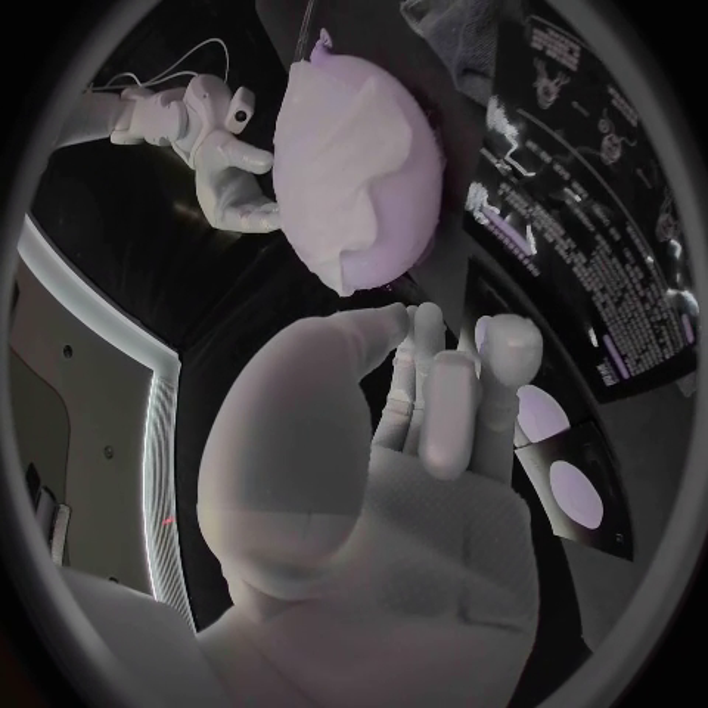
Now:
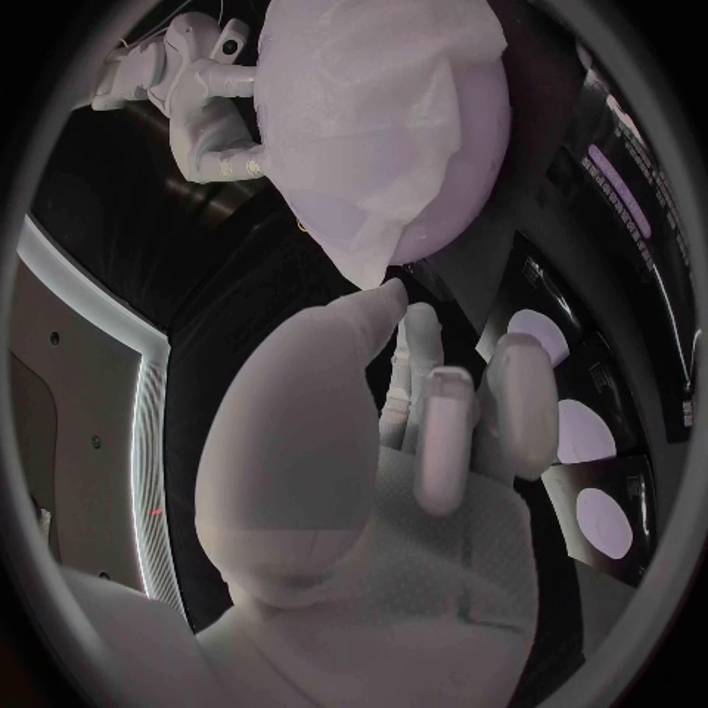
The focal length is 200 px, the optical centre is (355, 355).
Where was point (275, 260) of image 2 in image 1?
[280, 282]
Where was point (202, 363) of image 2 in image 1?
[212, 379]
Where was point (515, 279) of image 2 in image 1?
[473, 294]
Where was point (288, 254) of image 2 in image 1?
[292, 277]
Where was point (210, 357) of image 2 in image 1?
[219, 374]
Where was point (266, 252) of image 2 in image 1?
[271, 275]
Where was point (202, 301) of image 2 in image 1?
[211, 321]
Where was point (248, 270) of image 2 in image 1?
[255, 292]
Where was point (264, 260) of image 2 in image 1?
[270, 282]
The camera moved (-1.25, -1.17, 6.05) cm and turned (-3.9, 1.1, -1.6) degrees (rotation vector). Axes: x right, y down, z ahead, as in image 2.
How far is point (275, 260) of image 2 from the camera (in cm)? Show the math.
Match in image 1: (280, 282)
Lens distortion: too large to triangulate
Estimated depth ≈ 83.9 cm
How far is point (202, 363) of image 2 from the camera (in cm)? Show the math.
Match in image 1: (212, 379)
Lens distortion: too large to triangulate
Estimated depth ≈ 81.5 cm
